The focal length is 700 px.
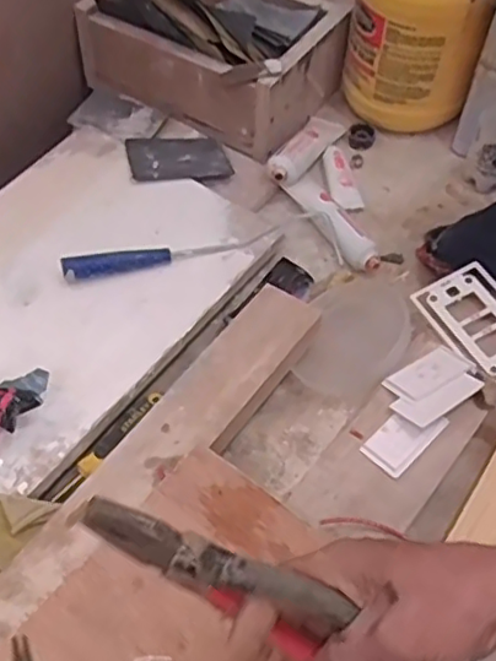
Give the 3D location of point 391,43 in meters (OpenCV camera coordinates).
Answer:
(0.160, -0.321, 0.822)

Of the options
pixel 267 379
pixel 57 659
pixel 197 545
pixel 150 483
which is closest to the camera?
pixel 197 545

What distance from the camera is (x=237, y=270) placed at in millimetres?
735

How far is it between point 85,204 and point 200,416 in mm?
312

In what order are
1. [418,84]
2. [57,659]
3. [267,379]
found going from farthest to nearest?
1. [418,84]
2. [267,379]
3. [57,659]

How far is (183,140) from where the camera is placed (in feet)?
2.834

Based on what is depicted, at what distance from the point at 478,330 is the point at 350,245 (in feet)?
0.569

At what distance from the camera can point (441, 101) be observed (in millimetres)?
861

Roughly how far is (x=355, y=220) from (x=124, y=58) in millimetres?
356

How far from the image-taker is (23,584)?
0.518 meters

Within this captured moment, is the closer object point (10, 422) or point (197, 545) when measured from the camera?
point (197, 545)

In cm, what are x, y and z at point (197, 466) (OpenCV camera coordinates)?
(-4.1, 11.0, 55.9)

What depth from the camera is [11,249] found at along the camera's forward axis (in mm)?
738

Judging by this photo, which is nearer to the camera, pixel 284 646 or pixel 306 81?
pixel 284 646

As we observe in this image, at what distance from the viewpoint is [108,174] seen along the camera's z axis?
813mm

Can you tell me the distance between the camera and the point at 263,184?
32.92 inches

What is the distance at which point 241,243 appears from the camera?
754mm

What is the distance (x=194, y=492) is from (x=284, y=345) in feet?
0.570

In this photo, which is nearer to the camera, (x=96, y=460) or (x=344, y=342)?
(x=96, y=460)

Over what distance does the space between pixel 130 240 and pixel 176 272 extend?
67mm

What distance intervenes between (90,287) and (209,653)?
0.373 meters

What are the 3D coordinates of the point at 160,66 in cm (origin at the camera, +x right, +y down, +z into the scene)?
(-10.7, -31.8, 87.2)

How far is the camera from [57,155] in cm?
86.1
